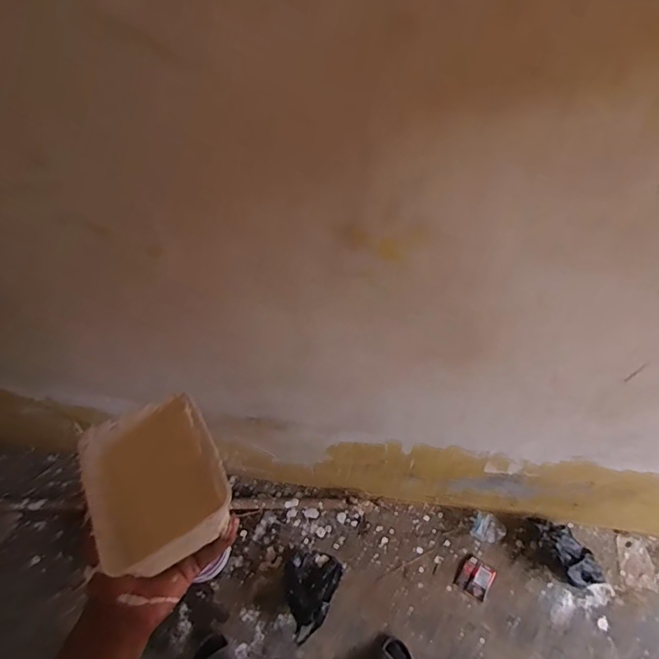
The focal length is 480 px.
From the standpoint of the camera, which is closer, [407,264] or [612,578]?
[407,264]

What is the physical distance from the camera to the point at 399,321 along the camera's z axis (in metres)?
0.577

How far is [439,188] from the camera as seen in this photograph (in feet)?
1.311

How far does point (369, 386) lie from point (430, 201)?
378mm

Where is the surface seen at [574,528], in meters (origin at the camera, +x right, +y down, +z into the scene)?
(0.698, 0.566, 1.362)

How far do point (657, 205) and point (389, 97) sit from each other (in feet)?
0.756

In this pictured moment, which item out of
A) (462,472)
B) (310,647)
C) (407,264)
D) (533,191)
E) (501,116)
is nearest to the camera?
(501,116)

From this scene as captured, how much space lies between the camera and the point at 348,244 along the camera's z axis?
483 millimetres

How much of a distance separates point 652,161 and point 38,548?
5.262 ft

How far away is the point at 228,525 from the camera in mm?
458

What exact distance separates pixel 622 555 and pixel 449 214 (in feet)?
4.425

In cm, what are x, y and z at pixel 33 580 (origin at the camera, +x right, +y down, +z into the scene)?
(-80.5, 68.3, 130.5)

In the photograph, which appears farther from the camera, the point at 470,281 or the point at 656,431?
the point at 656,431

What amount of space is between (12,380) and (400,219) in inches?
37.82

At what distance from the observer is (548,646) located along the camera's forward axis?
1253 millimetres

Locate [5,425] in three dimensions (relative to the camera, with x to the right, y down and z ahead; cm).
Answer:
(-97.2, 28.7, 143.8)

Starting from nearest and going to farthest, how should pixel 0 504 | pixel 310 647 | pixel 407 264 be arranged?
pixel 407 264, pixel 310 647, pixel 0 504

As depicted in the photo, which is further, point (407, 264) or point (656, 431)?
point (656, 431)

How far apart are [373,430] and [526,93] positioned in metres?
0.706

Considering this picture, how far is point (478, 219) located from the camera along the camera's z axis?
42.2 centimetres

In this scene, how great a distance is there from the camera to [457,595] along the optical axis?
4.264ft

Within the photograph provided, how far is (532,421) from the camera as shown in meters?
0.783

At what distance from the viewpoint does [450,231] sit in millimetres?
442
